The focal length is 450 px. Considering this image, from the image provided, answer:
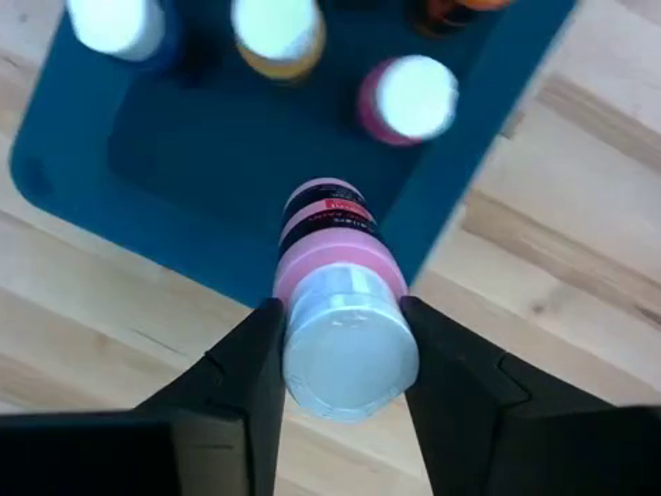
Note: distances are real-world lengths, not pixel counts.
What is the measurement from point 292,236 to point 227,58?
0.529 ft

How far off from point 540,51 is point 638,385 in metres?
0.24

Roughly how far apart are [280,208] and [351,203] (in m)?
0.13

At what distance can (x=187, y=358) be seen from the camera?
0.29 m

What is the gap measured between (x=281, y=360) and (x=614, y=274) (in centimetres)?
27.1

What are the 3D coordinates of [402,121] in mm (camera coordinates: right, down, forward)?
(25, -44, 158)

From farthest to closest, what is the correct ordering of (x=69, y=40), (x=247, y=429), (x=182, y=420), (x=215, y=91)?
1. (x=215, y=91)
2. (x=69, y=40)
3. (x=247, y=429)
4. (x=182, y=420)

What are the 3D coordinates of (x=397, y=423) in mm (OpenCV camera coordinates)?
(45, 119, 307)

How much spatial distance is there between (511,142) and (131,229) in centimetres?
21.4

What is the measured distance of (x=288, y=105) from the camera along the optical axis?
0.25 m

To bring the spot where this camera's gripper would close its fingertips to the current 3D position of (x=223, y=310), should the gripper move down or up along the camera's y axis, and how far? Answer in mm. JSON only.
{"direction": "down", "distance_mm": 22}

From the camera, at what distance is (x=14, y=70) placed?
0.24 meters

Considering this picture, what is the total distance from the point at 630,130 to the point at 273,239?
216mm

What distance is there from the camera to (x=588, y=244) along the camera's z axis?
11.04 inches

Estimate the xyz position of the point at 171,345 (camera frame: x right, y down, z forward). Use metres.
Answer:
(-0.105, 0.063, 0.290)

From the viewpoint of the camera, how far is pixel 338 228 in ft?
0.39

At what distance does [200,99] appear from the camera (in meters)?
0.25

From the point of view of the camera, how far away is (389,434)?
0.31 m

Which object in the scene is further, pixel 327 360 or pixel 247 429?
pixel 327 360

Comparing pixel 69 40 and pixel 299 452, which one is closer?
pixel 69 40

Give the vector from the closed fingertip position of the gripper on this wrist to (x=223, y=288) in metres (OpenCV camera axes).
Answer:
(-0.057, 0.002, 0.105)

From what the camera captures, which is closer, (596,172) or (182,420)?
(182,420)

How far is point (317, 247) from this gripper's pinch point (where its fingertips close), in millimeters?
20

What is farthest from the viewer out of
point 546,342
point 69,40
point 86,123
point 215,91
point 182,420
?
point 546,342

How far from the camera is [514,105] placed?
18.9 centimetres

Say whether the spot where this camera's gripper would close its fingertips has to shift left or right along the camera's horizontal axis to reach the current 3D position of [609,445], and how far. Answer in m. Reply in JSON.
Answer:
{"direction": "right", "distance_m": 0.021}

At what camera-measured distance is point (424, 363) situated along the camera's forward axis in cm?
8.6
